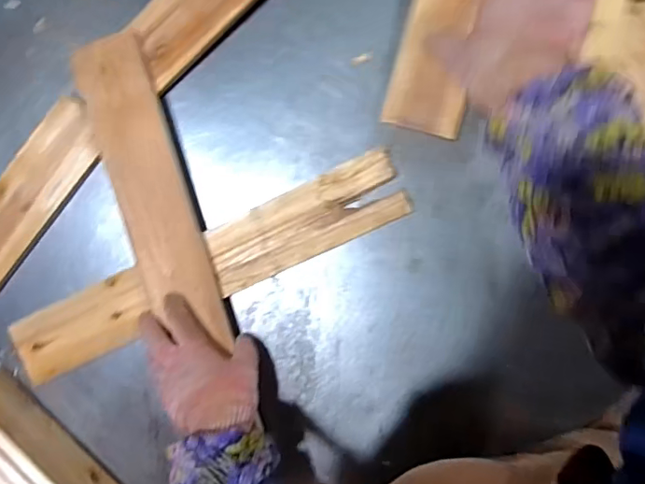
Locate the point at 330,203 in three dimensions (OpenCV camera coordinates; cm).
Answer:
(0.8, -4.3, 57.4)

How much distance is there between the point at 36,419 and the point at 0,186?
0.276 m

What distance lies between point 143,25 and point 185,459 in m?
0.455

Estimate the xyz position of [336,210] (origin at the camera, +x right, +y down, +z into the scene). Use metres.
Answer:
(0.015, -0.035, 0.576)

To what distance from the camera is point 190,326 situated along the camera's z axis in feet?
1.798

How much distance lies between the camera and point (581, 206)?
1.313ft

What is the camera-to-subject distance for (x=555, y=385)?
55.0 cm

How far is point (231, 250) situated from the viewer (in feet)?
1.898

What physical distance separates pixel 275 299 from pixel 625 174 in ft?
1.162

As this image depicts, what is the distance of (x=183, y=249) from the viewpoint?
0.563 m

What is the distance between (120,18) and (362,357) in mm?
495

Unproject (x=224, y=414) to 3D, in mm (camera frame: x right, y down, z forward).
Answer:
(-97, 171, 508)

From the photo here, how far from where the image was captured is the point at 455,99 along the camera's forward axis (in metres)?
0.555

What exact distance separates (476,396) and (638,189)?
290 mm

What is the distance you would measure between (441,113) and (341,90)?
0.377 feet

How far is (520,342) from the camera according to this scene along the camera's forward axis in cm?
56.8

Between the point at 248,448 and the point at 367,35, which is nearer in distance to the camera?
the point at 248,448

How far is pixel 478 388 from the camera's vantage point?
57.5 cm

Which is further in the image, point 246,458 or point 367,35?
point 367,35

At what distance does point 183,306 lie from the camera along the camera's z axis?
0.554 meters

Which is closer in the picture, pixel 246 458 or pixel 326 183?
pixel 246 458
